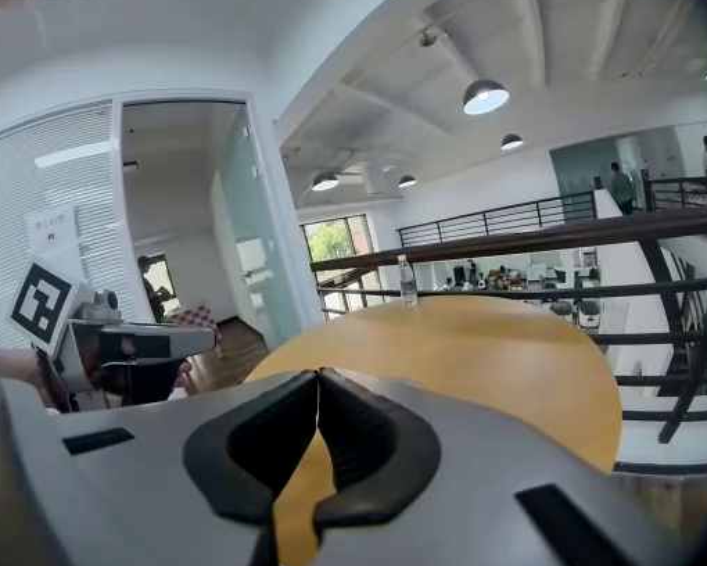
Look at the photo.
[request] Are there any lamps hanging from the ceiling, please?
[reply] Yes, there are several dome-shaped lamps hanging from the ceiling.
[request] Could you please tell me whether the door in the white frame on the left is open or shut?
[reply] The door is open.
[request] please estimate depth for the point at (406,280)
[m] Number only.
[reply] 0.87
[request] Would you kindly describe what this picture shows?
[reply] A gripper with black fingers is held in front of a rounded yellowish-brown table on an upper level with dark railings, with another gripper-like device bearing a black-and-white marker on the left and a bright, white-walled space beyond.
